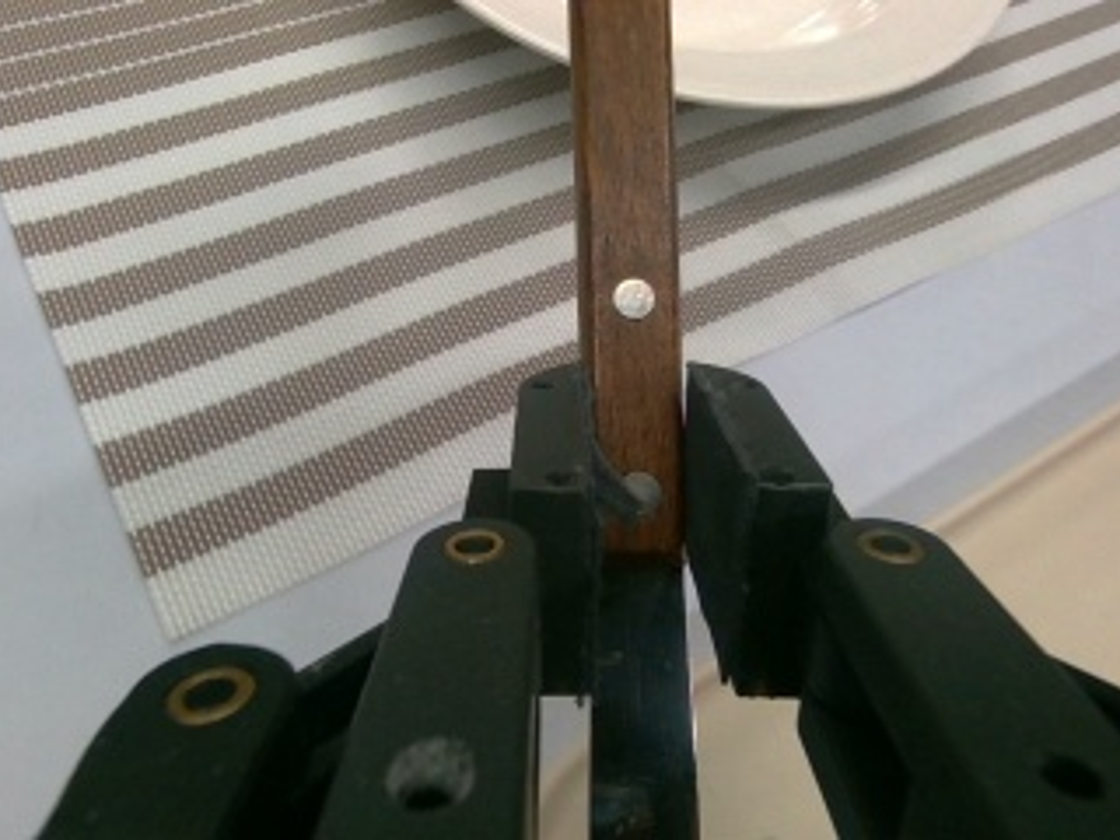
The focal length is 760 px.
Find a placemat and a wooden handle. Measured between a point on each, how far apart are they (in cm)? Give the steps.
Placemat: pixel (278, 166), depth ~ 21.0 cm
Wooden handle: pixel (635, 197), depth ~ 10.1 cm
Difference across the image ~ 9.7 cm
Depth difference = 21.0 - 10.1 = 10.9 cm
Distance = sqrt(difference across the image**2 + depth difference**2) = sqrt(9.7**2 + 10.9**2) = 14.6 cm
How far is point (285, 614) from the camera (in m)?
0.163
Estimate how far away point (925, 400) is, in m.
0.208
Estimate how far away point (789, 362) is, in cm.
20.7
